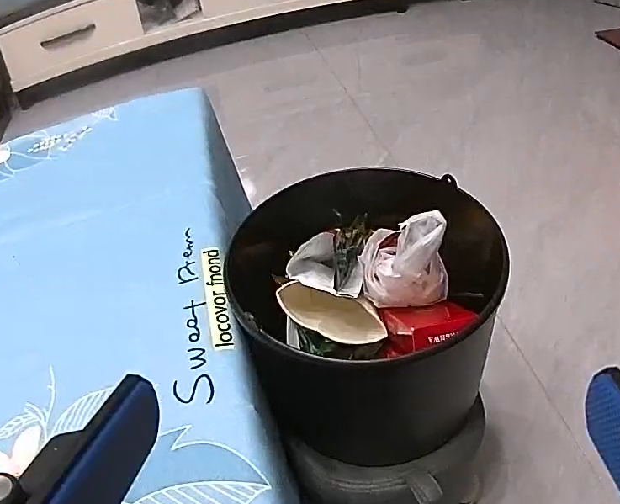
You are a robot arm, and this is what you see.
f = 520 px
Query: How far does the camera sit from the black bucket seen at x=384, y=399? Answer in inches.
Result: 13.8
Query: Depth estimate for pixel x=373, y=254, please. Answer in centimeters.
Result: 41.7
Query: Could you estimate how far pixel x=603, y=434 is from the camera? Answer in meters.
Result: 0.092
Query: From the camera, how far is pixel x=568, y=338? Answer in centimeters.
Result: 78.3
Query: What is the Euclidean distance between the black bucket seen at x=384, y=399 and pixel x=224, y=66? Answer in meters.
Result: 1.703
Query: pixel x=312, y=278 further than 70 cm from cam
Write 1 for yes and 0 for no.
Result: 0
